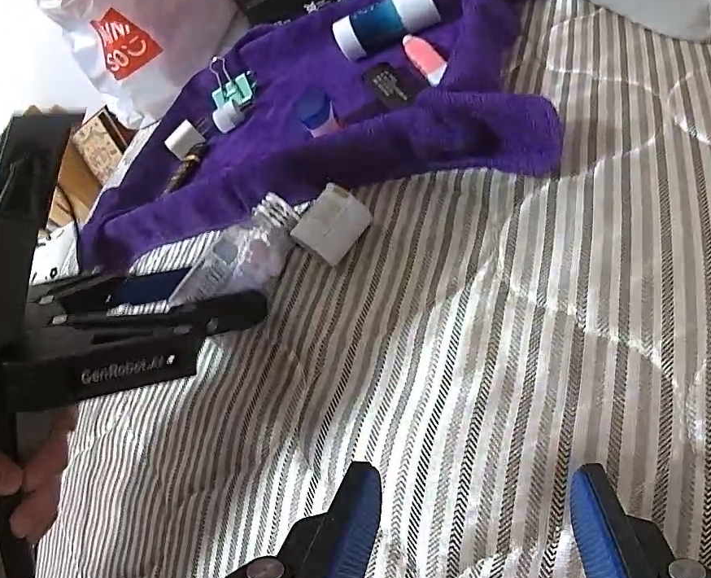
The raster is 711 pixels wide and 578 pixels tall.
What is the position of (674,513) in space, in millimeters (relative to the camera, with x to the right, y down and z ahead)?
(91, 65, 114)

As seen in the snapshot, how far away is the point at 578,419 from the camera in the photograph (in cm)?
14.7

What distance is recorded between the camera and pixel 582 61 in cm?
24.4

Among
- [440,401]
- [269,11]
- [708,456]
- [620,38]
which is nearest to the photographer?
[708,456]

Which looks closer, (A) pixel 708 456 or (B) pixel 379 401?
(A) pixel 708 456

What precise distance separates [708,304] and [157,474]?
273 mm

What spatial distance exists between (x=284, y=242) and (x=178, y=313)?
0.235 ft

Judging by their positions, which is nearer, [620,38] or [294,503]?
[294,503]

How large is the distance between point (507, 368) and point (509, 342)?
0.011 m

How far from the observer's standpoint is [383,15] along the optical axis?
32.5cm

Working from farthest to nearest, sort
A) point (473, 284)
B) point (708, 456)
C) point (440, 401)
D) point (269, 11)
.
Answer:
point (269, 11) > point (473, 284) > point (440, 401) > point (708, 456)

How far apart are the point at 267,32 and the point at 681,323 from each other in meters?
0.454

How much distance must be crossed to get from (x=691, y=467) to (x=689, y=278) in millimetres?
69

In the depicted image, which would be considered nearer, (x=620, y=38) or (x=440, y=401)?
(x=440, y=401)

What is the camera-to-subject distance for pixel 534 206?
20.3cm

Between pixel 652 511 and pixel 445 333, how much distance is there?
0.337ft

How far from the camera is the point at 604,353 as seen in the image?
153 millimetres

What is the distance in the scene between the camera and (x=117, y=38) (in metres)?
0.460

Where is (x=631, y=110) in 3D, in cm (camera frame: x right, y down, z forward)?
(12.7, -9.1, 20.4)

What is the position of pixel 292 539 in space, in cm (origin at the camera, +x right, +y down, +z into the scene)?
(-1.4, 4.6, 8.7)

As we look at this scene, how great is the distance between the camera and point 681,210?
165 millimetres

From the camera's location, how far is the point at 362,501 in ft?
0.333

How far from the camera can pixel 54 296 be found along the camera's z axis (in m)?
0.226
